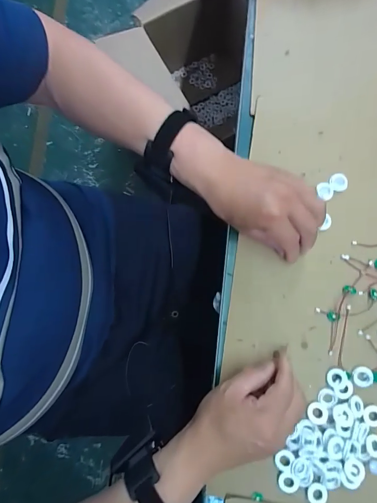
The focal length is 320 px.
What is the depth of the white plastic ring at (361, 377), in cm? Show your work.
Endpoints: (351, 376), (374, 376)
Physical size ≈ 2.7 cm
Size in the image = 374 − 351 = 23 px
Distance from the camera = focal length × physical size ÷ size in the image = 320 × 2.7 ÷ 23 = 37.6 cm
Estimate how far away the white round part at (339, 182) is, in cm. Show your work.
Endpoints: (328, 182), (348, 182)
Physical size ≈ 2.6 cm
Size in the image = 348 − 328 = 20 px
Distance from the camera = focal length × physical size ÷ size in the image = 320 × 2.6 ÷ 20 = 41.6 cm
